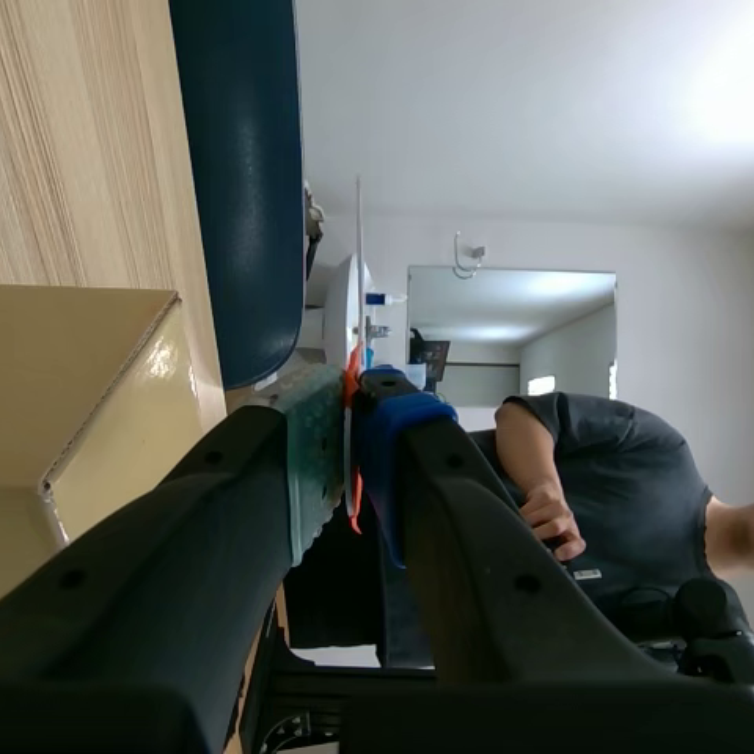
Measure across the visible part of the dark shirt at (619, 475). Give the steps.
Physical size ≈ 35.5 cm
Edges: (592, 396), (659, 590)
Apparent size = √((659 - 592)² + (590 - 396)²) = 205 px
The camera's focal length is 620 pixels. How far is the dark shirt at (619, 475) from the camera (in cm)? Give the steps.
Distance = focal length × physical size / apparent size = 620 × 35.5 / 205 = 107.4 cm
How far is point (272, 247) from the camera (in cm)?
60.2
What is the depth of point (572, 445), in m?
1.04
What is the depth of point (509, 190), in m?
2.38
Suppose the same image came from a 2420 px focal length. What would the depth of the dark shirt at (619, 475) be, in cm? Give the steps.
Distance = focal length × physical size / apparent size = 2420 × 35.5 / 205 = 419.1 cm
